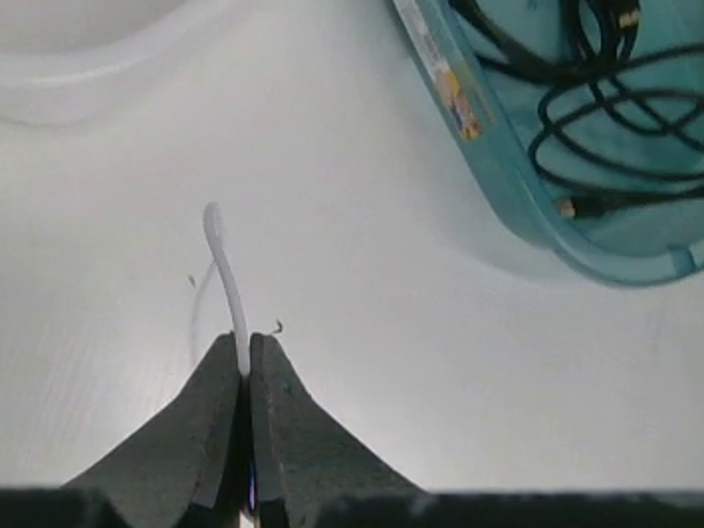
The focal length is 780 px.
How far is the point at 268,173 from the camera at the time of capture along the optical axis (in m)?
0.456

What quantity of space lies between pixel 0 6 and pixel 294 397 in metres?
0.392

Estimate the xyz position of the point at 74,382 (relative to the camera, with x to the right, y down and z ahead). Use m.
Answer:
(-0.149, 0.064, 0.404)

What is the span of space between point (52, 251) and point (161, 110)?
0.102m

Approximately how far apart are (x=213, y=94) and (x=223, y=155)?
37 mm

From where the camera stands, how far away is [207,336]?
1.418 ft

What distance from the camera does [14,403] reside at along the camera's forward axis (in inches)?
15.45

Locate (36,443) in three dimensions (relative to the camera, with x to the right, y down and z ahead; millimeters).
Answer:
(-167, 95, 394)

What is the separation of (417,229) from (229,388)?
0.380m

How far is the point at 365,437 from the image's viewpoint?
0.457 meters

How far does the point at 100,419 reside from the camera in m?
0.407

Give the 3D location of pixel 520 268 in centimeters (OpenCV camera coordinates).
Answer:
(10.4, 0.3, 50.5)

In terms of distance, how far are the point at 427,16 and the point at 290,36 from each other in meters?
0.089

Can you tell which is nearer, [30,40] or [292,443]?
[292,443]

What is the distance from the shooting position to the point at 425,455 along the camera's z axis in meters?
0.468

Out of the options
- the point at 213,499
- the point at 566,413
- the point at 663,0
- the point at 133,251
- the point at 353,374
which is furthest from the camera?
the point at 663,0

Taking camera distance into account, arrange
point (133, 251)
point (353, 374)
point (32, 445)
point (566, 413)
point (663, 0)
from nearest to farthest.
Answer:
1. point (32, 445)
2. point (133, 251)
3. point (353, 374)
4. point (566, 413)
5. point (663, 0)

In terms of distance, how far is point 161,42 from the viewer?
0.982ft

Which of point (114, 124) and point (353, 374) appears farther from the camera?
point (353, 374)

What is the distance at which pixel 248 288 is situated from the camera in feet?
1.455

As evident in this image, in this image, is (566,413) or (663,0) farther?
(663,0)

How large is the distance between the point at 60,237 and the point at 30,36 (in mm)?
114

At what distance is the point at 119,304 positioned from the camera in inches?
16.43
